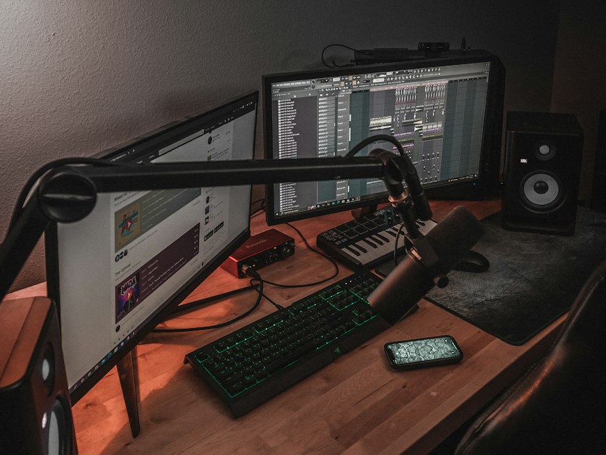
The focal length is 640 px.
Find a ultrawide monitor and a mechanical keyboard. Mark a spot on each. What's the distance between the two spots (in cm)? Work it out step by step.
Ultrawide monitor: pixel (146, 242), depth ≈ 101.4 cm
Mechanical keyboard: pixel (290, 342), depth ≈ 113.5 cm
Offset across the image ≈ 29.2 cm
Depth offset = 113.5 - 101.4 = 12.1 cm
Total distance = sqrt(offset across the image^2 + depth offset^2) = sqrt(29.2^2 + 12.1^2) = 31.6 cm
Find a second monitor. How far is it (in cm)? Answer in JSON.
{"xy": [388, 106], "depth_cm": 147.0}
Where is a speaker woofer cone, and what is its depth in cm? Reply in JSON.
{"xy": [58, 445], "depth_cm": 85.5}
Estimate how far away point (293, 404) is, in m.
1.05
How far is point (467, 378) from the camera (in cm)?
109.1
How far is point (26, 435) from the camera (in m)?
0.70
